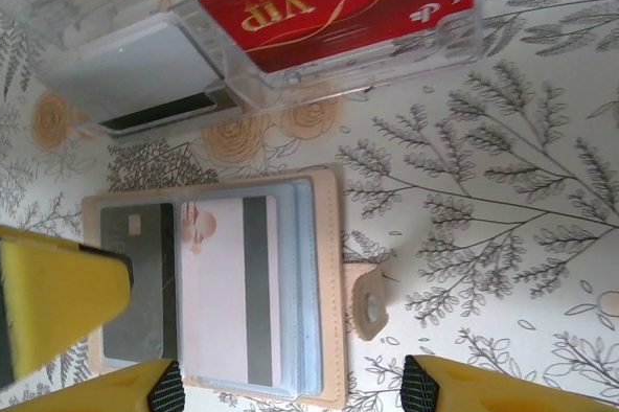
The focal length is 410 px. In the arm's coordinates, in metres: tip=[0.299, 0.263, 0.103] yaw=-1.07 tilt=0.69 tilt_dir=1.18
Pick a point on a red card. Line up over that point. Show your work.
Red card: at (290, 17)
Where the gripper would land: (364, 331)
Gap right in the image ≈ -0.025 m
Gap up in the image ≈ 0.120 m
Image right, in the arm's axes = (cos(yaw), sin(yaw)) = (cos(-1.07), sin(-1.07)) = (0.480, -0.877)
Image up, in the arm's axes = (-sin(yaw), cos(yaw)) = (0.877, 0.480)
Move = gap right × image right + gap up × image up = -0.025 × (0.480, -0.877) + 0.120 × (0.877, 0.480) = (0.093, 0.080) m
New position = tip + move = (0.299, 0.263) + (0.093, 0.080) = (0.392, 0.343) m
Length of the move = √(0.093² + 0.080²) = 0.123 m
Already lined up (within 0.02 m)? 0.123 ≥ 0.02, so no
